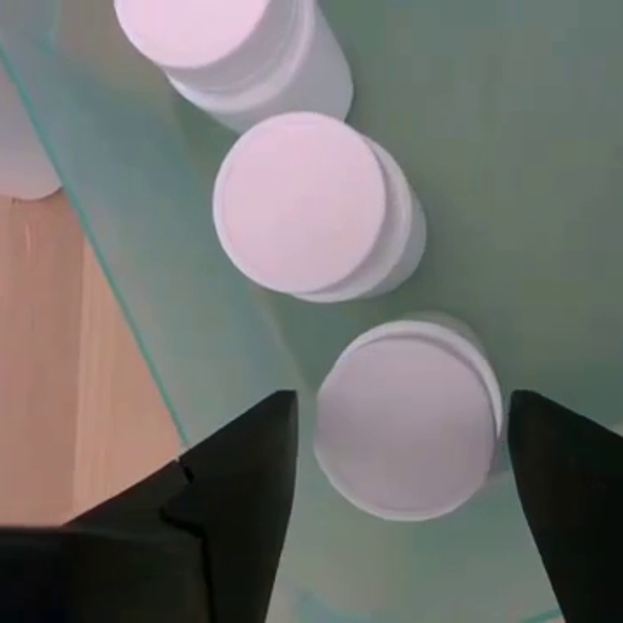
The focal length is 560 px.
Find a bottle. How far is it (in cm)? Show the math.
Location: (407, 417)
Edges: (408, 319), (408, 521)
Size in the image = 521 - 319 = 202 px
Physical size ≈ 3.8 cm
Depth = focal length · physical size / size in the image = 560 · 3.8 / 202 = 10.5 cm
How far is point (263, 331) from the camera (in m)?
0.182
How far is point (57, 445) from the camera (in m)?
0.200
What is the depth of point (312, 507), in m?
0.182
